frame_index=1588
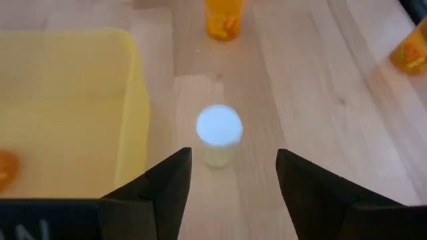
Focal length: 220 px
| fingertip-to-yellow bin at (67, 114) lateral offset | Left: 144 millimeters. |
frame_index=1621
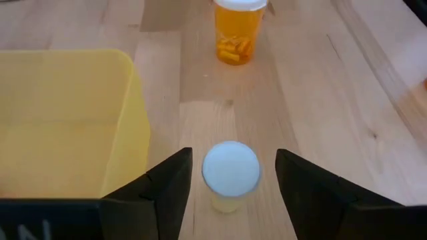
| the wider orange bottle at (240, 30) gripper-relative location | Right: 11 millimeters, then up: 66 millimeters, then forward: 101 millimeters. |
